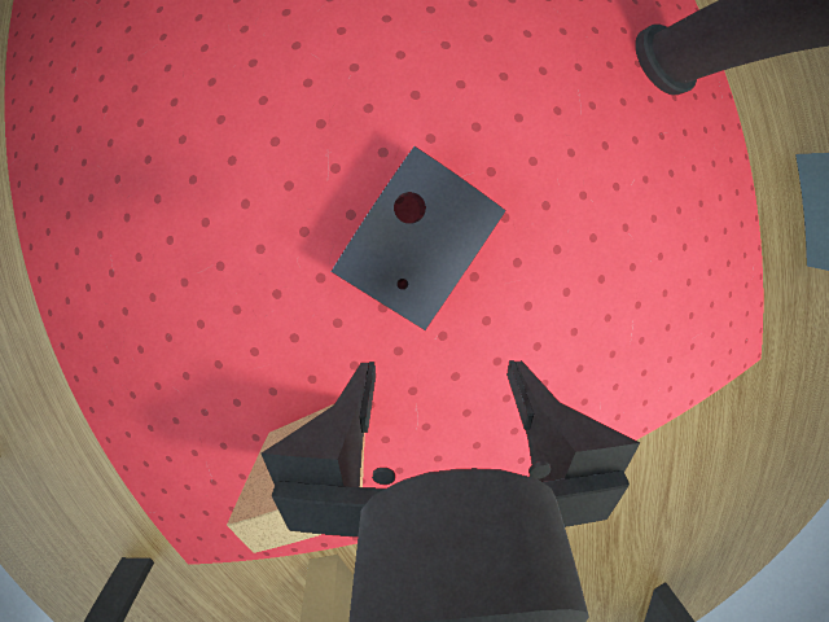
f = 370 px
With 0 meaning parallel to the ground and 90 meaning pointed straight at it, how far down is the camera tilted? 76 deg
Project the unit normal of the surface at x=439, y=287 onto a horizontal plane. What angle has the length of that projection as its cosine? 90 deg
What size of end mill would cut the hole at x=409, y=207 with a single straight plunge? 1 in
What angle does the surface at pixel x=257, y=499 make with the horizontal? 90 deg
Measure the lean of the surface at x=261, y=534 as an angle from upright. 90 deg
